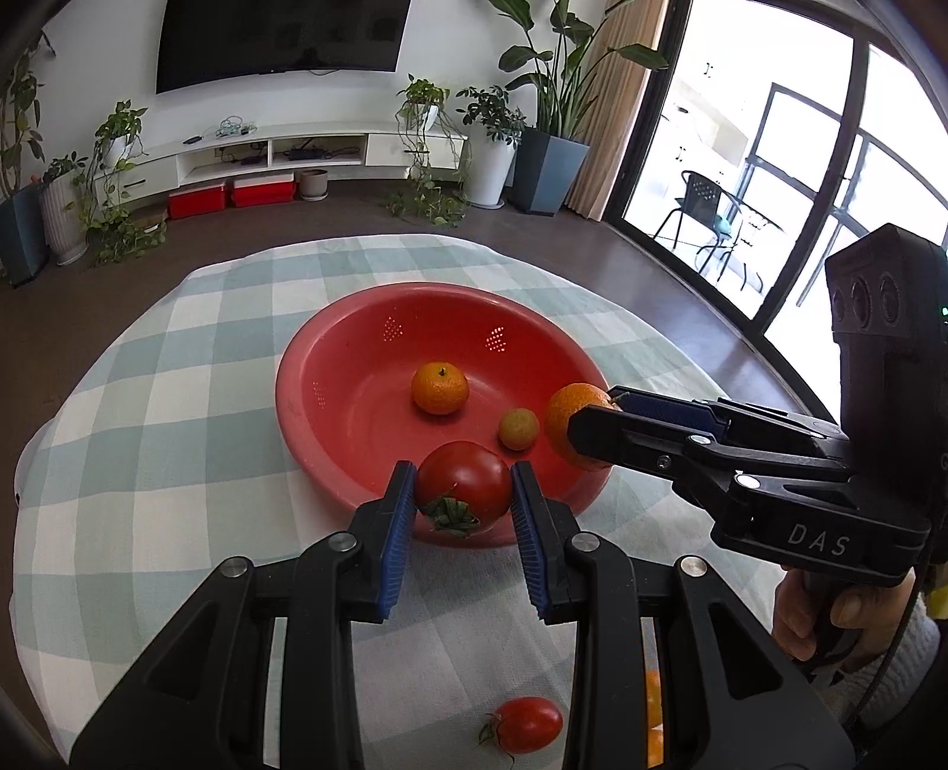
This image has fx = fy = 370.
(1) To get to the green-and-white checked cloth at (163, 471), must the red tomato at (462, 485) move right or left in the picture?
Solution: left
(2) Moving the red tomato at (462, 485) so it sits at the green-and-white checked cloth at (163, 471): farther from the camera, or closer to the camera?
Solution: farther
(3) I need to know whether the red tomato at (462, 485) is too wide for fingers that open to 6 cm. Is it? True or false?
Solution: false
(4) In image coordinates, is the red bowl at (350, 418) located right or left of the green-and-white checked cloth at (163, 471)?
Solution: right
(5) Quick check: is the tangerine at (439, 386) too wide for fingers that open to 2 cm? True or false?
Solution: true
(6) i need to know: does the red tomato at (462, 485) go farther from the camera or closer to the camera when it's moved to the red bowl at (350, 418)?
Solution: farther
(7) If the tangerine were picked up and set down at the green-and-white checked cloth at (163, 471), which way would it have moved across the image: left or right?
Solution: left
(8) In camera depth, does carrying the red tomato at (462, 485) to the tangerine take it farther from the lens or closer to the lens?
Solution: farther
